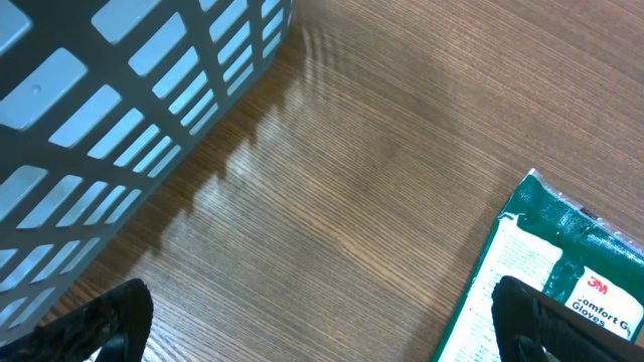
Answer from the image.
How far is the green packet beyond where the jaws currently end, along the gripper axis?
0.138 m.
I'm aiming for the green packet: left or right from here?
I'd say right.
